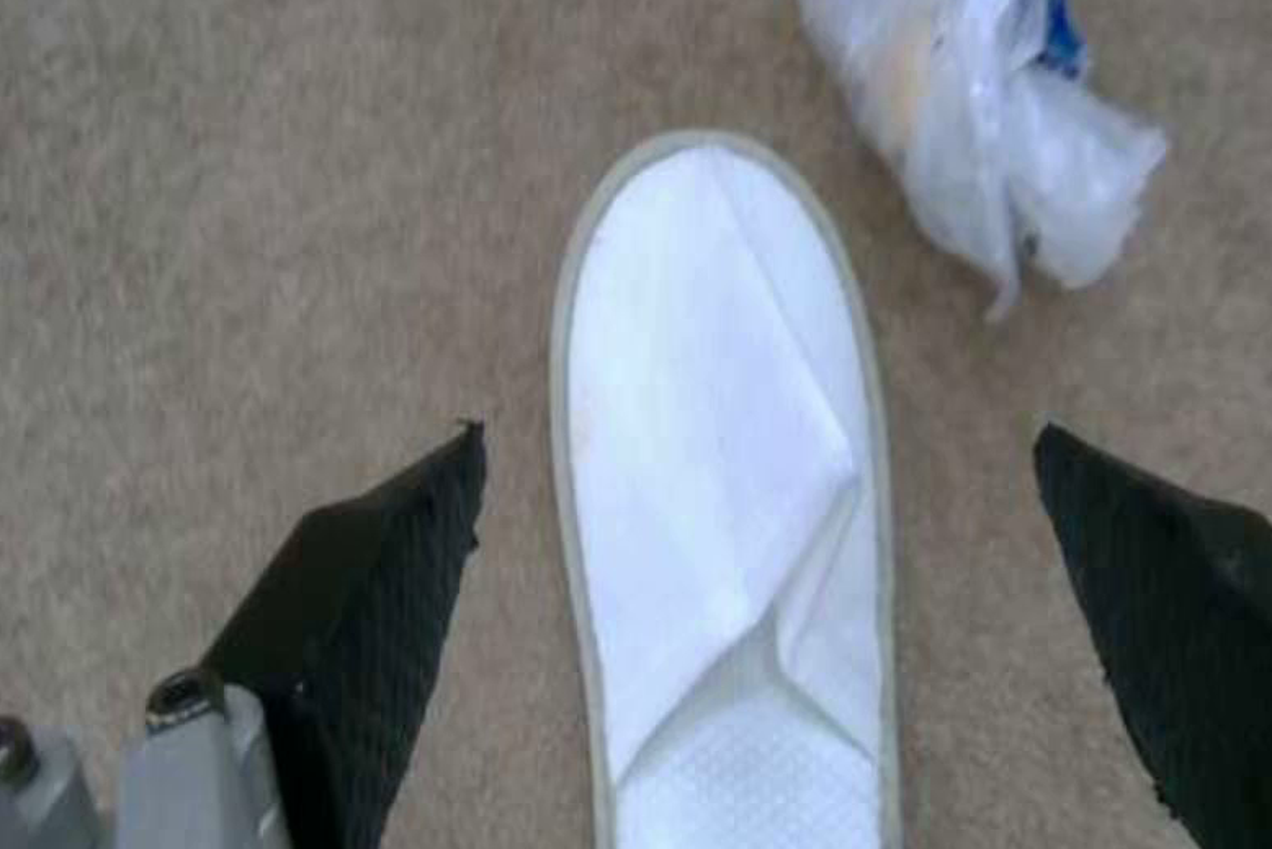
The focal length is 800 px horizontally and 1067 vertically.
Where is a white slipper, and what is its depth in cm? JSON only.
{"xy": [720, 421], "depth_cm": 26.7}
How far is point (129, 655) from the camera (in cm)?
25.0
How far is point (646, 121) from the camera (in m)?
0.310
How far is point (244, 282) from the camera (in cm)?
28.5
